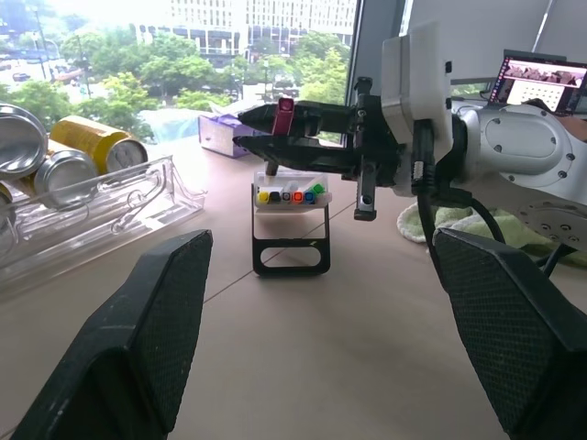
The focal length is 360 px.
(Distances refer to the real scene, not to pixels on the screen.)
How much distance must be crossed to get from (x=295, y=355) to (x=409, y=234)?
0.221m

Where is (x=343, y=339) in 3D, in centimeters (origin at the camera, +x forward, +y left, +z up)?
(28.4, -3.8, -9.2)

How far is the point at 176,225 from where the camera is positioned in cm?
40.0

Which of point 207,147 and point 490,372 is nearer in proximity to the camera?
point 490,372

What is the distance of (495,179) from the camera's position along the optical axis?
8.96 inches

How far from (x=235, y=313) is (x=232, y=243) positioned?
100 mm

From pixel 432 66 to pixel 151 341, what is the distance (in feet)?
0.541

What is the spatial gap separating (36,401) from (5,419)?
22.4 cm

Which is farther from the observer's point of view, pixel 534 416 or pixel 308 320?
pixel 308 320

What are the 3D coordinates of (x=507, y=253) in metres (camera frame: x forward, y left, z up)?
(0.076, -0.045, -0.007)

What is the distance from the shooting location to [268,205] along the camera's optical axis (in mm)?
345

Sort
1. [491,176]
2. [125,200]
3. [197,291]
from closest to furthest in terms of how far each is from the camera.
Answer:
[197,291], [491,176], [125,200]

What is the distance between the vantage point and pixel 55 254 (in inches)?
13.06

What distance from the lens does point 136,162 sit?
0.382 m

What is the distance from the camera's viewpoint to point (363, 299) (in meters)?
0.328

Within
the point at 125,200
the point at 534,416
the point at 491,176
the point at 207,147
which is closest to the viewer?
the point at 534,416

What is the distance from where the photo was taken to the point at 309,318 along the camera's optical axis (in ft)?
0.990

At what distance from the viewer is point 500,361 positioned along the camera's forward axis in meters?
0.072

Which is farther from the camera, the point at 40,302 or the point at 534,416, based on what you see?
the point at 40,302

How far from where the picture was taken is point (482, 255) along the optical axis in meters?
0.079

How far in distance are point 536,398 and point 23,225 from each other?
0.371m

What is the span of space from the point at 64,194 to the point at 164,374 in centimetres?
32.6

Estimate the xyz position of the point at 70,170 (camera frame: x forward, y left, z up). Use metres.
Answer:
(0.324, 0.204, 0.047)
